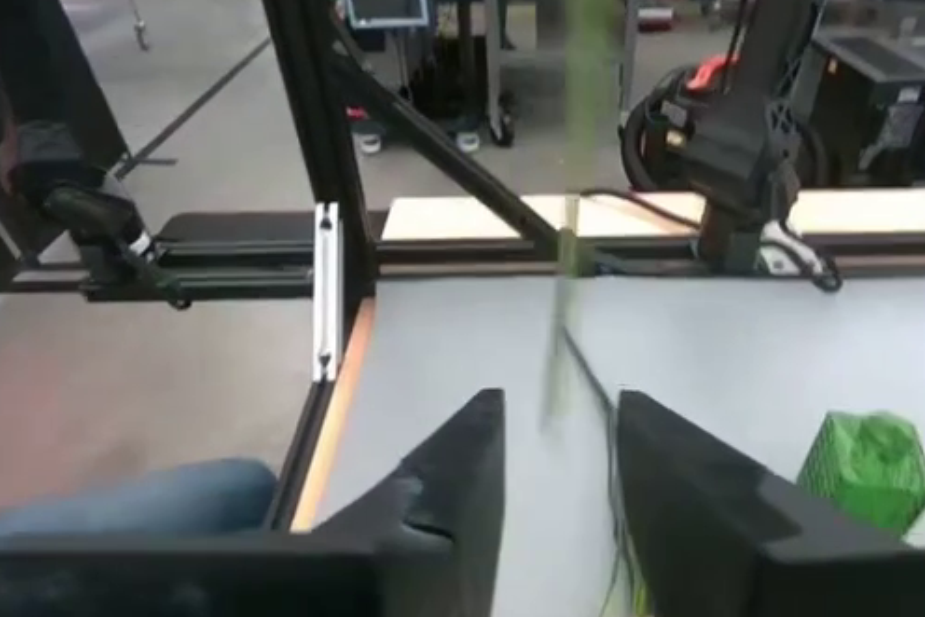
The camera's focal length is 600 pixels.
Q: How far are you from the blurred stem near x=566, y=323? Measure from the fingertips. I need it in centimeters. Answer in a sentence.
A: The blurred stem near x=566, y=323 is located 43 cm from the end effector's fingertips.
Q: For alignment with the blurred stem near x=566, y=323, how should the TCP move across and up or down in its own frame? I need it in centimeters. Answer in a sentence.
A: To line the gripper up with the blurred stem near x=566, y=323 in its own frame, it should move 4 cm right and 15 cm down.
